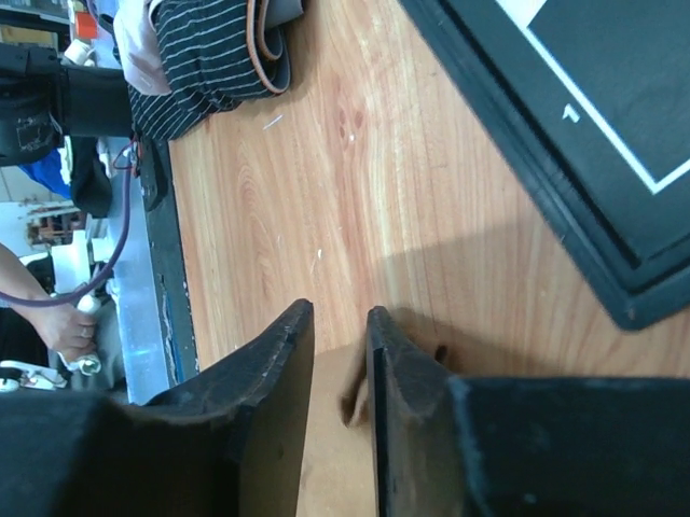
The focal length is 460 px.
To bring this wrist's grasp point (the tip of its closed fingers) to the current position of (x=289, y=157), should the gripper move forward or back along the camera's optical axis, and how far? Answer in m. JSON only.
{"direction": "forward", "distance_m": 0.056}

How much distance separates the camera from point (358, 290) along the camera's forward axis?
17.0 centimetres

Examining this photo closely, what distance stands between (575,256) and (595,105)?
0.024 metres

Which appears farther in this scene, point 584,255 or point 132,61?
point 132,61

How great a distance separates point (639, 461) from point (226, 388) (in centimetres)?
6.6

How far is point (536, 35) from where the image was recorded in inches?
3.00

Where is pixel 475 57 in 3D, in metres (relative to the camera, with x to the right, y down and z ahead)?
(0.025, -0.038, 0.086)

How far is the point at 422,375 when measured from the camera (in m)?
0.085

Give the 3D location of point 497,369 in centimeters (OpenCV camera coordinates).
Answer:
(3.9, 2.9, 11.8)

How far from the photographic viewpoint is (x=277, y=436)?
94mm

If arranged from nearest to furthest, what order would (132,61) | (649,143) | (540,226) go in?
1. (649,143)
2. (540,226)
3. (132,61)

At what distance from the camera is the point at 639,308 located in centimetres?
6.5

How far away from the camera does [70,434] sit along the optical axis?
3.4 centimetres

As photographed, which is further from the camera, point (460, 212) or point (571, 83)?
point (460, 212)

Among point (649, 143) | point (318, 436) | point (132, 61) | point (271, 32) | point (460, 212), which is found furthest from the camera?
point (132, 61)

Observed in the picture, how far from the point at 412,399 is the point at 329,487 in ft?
0.523

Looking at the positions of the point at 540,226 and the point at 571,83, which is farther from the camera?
the point at 540,226

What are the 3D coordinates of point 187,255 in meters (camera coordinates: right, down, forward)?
(-0.130, -0.002, 0.384)

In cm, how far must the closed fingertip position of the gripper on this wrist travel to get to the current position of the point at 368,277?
2.0

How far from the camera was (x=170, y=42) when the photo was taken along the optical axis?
0.698 feet

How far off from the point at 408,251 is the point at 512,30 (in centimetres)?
7.4

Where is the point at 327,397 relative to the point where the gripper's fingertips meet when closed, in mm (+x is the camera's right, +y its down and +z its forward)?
(-6, 43, 50)

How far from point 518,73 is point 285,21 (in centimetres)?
12.8

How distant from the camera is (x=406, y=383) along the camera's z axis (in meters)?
0.081

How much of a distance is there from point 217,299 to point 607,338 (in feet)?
0.893

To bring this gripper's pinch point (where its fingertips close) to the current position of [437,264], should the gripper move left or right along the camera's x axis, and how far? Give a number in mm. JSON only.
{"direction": "right", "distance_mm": 28}

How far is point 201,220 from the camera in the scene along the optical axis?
339 millimetres
